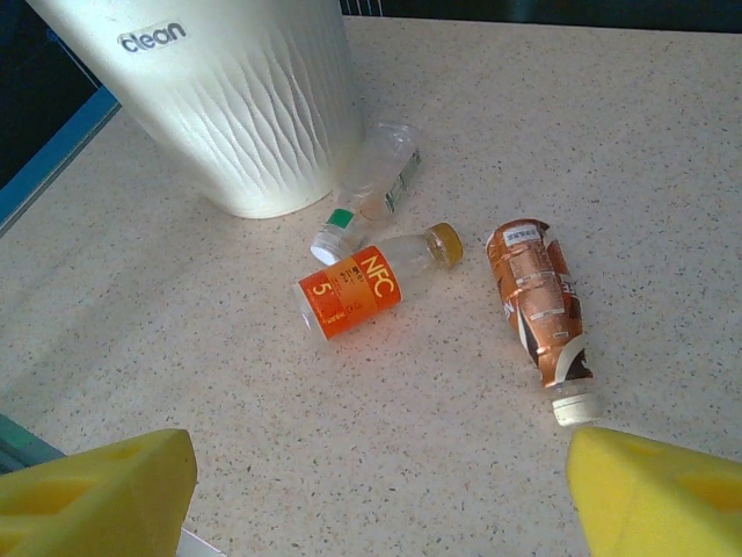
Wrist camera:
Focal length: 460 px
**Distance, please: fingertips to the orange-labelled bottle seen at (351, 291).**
29.2 cm

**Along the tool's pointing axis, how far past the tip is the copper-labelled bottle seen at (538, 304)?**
23.7 cm

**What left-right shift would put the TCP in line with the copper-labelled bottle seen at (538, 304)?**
right by 12.4 cm

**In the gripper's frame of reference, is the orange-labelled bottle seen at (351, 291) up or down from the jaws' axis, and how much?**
down by 10.4 cm

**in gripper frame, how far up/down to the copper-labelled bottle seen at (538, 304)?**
down by 9.6 cm

